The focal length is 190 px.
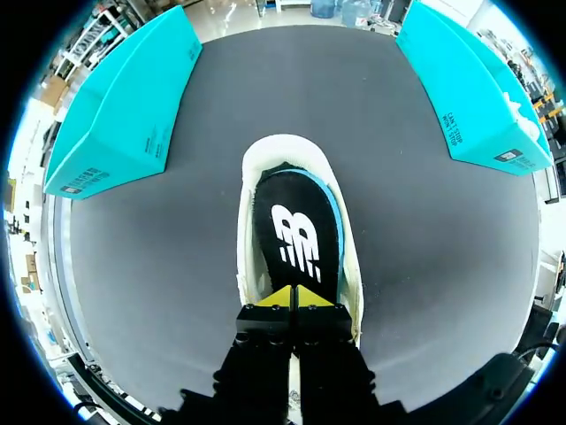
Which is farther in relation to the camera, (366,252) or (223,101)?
(223,101)

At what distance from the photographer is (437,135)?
20.0 centimetres

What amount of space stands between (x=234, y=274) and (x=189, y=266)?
63mm

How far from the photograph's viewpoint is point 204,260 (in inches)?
7.83

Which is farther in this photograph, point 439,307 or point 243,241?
point 439,307

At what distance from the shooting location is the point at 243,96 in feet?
0.70

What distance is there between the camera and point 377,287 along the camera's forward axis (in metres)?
0.19

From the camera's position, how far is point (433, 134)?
7.88 inches

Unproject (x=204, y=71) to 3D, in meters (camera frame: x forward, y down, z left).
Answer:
(0.222, -0.259, 0.160)

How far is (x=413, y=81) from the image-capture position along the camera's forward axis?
0.21m

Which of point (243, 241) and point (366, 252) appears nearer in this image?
point (243, 241)

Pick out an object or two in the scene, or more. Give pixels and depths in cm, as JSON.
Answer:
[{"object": "black insole", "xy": [296, 234], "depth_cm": 11.0}]

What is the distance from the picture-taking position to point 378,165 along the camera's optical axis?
0.20 m

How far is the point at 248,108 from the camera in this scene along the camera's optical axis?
0.21 meters

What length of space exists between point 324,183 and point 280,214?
0.03 m

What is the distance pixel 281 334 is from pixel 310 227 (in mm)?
60

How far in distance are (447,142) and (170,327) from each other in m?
0.50

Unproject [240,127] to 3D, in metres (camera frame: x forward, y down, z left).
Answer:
(0.209, -0.114, 0.069)
